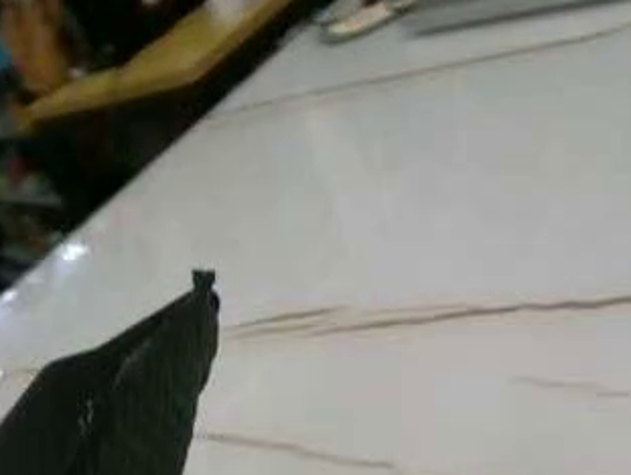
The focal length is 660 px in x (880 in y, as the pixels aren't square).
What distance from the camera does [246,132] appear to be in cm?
81.9

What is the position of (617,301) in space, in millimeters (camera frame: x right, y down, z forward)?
(152, 24, 311)

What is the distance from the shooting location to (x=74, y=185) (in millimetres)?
2257

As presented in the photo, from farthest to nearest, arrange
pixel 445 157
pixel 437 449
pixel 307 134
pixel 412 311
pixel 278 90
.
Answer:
pixel 278 90
pixel 307 134
pixel 445 157
pixel 412 311
pixel 437 449

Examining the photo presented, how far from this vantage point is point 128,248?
0.741 m

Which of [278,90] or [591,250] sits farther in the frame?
[278,90]

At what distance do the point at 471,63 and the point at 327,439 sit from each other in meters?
0.369

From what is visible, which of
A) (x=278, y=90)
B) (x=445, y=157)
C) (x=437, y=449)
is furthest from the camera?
(x=278, y=90)

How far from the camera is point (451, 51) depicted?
675 millimetres

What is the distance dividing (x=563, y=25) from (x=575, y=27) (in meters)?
0.019

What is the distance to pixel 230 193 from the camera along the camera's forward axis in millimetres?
702

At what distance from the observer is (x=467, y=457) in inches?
11.57

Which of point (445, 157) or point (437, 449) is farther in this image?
point (445, 157)

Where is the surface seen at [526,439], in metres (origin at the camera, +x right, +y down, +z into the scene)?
(0.095, 0.068, 0.283)

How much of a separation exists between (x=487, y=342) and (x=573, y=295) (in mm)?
49

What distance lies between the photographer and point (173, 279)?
0.618 meters

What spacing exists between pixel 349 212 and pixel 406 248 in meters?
0.091

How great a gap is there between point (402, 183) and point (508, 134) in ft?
0.287

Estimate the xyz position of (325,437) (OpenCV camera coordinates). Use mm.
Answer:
(6, 82, 359)

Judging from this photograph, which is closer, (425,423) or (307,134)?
(425,423)

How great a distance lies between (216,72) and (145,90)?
8.28 inches

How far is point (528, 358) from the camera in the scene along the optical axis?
0.318m

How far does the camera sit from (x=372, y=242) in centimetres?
48.3
